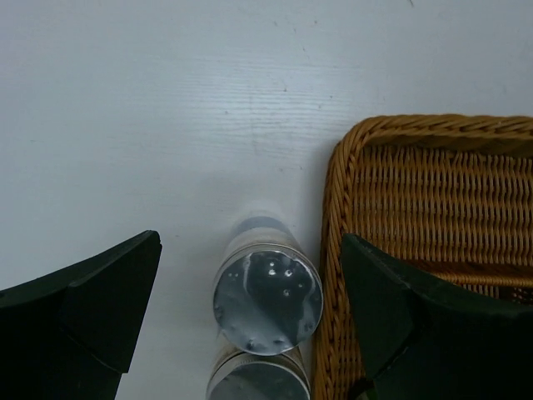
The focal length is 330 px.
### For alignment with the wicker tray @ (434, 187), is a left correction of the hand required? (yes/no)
No

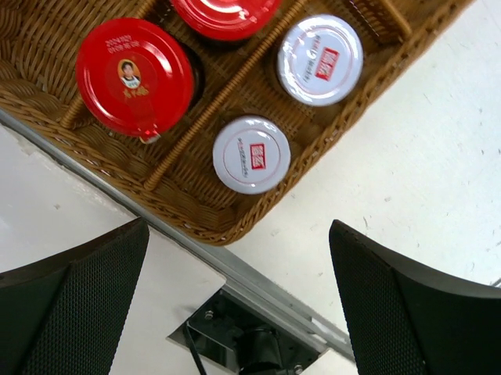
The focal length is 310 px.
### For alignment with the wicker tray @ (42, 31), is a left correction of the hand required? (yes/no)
Yes

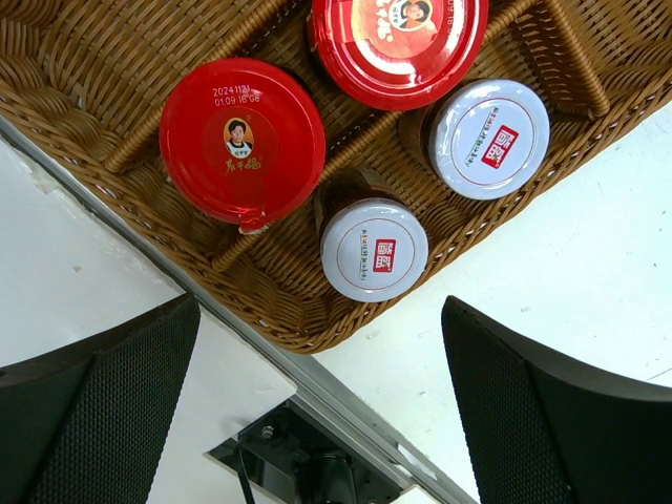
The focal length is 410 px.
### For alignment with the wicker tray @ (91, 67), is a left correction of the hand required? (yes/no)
Yes

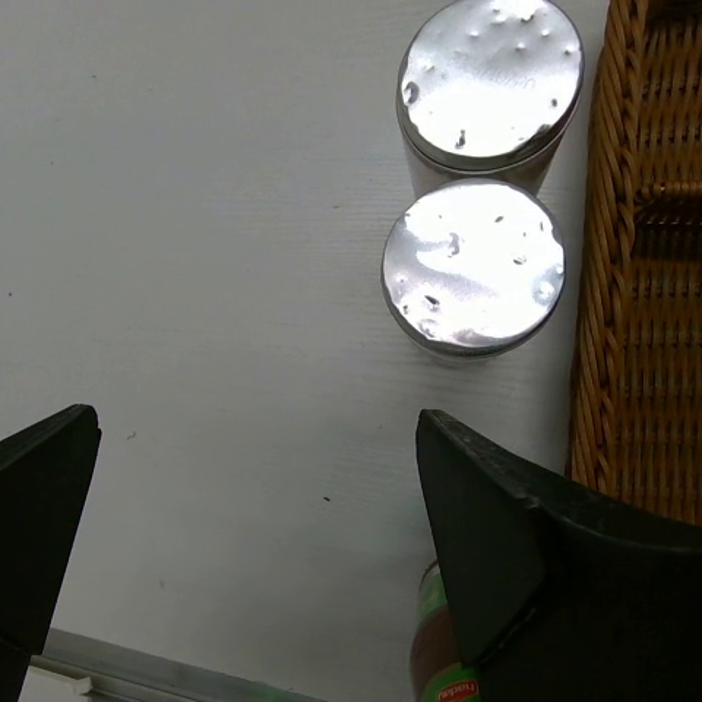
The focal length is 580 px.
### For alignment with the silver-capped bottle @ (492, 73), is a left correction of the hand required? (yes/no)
No

